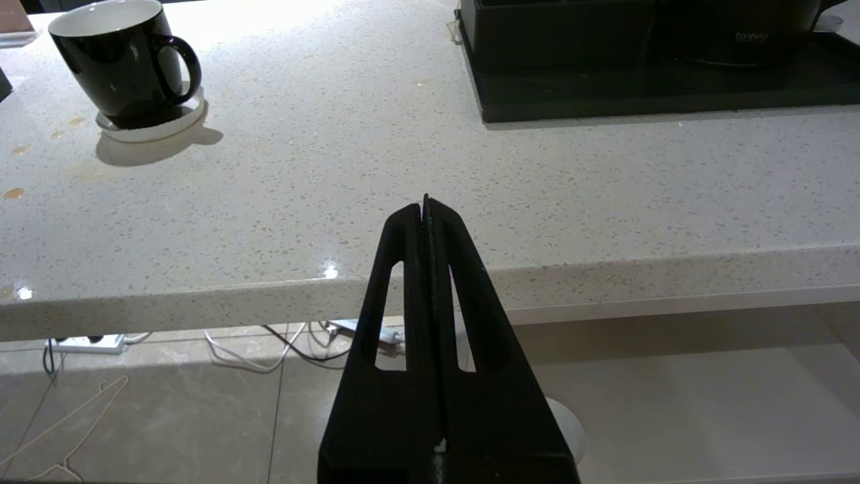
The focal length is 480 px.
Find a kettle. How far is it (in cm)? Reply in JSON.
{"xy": [740, 13], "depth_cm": 43.2}
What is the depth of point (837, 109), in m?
0.393
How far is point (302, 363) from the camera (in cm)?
123.8
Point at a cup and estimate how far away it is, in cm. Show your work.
Location: (120, 58)
Endpoints: (96, 3), (170, 122)
Size in pixels = √((170 − 96)² + (122 − 3)²) = 140 px
True size ≈ 11.6 cm
Depth = focal length × true size ÷ size in pixels = 480 × 11.6 ÷ 140 = 39.8 cm
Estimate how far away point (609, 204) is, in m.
0.326
